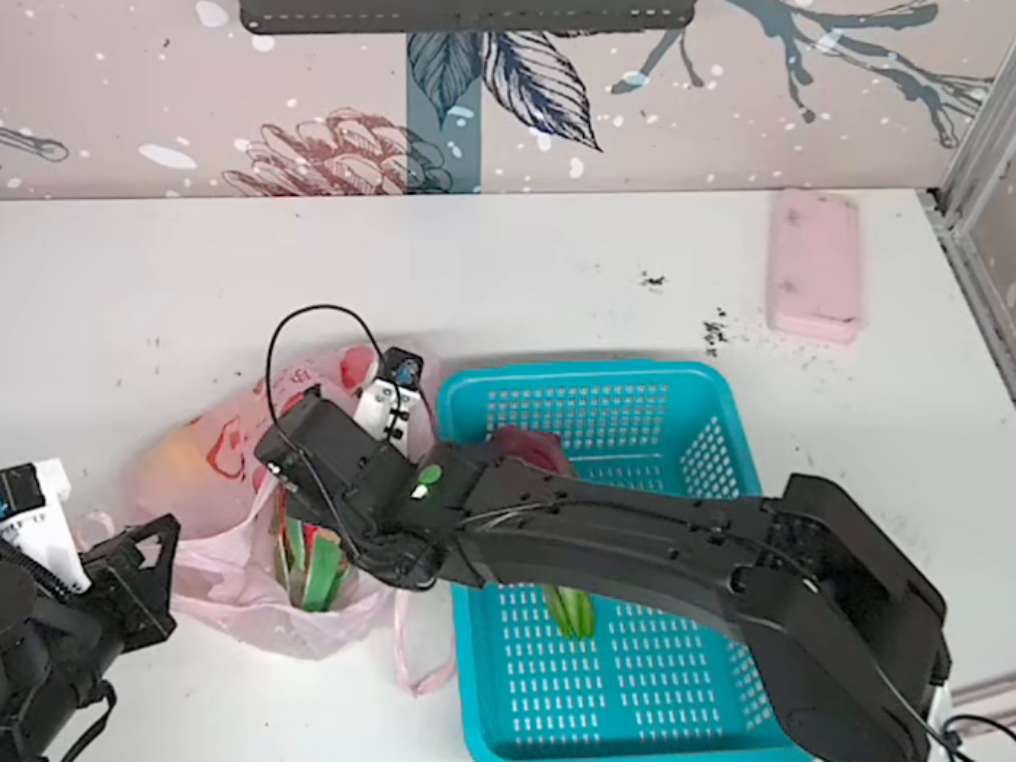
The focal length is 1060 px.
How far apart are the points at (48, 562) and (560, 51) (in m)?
0.764
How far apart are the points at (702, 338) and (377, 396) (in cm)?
45.8
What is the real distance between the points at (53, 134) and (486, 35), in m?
0.515
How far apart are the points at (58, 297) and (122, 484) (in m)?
0.295
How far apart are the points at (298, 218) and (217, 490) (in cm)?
42.8
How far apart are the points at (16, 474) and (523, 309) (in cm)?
61.6
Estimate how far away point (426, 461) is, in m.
0.677
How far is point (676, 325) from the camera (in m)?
1.136
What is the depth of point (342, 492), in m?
0.678
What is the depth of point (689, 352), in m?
1.118
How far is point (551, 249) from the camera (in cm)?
121.3
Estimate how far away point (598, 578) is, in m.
0.587
